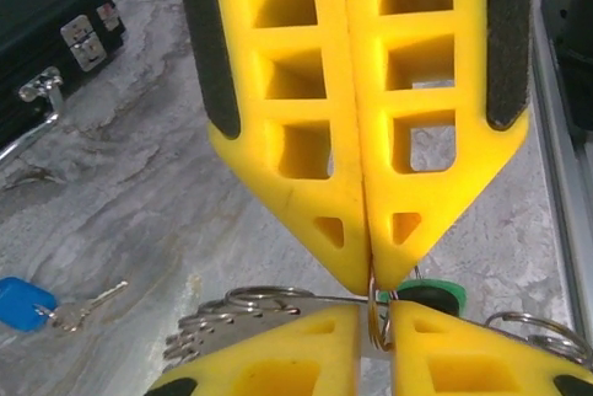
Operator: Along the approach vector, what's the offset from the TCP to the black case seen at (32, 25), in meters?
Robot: Around 0.290m
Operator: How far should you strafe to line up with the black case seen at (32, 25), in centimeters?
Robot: Left by 25.3cm
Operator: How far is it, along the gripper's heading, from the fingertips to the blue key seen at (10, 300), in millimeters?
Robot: Around 128mm
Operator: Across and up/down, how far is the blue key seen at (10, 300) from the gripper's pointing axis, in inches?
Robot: Left by 7.7in and down by 4.6in
